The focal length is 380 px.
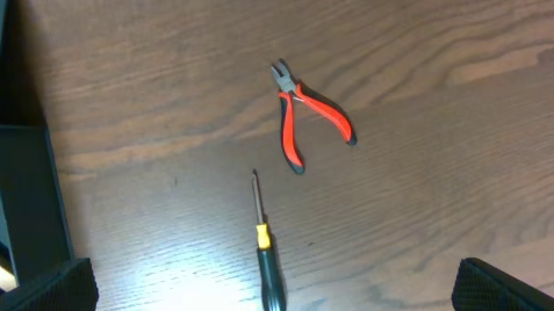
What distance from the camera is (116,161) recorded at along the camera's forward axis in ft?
1.211

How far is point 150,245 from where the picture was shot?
375 millimetres

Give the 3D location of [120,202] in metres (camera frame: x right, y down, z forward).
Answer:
(-0.156, 0.047, 0.371)

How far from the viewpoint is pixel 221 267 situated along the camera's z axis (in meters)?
0.381

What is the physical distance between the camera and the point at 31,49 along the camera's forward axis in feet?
1.177

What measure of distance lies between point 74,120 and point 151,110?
0.075 m

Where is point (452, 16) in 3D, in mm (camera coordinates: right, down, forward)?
(178, -141, 380)

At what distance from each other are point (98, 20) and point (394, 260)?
15.02 inches

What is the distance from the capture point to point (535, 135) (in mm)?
392

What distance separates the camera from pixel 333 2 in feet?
1.224

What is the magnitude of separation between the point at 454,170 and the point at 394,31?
15.4 cm

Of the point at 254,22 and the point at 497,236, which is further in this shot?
the point at 497,236

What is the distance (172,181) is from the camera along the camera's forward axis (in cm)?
37.3

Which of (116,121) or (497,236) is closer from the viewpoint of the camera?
(116,121)

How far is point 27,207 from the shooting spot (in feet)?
1.002

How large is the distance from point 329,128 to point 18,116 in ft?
1.004
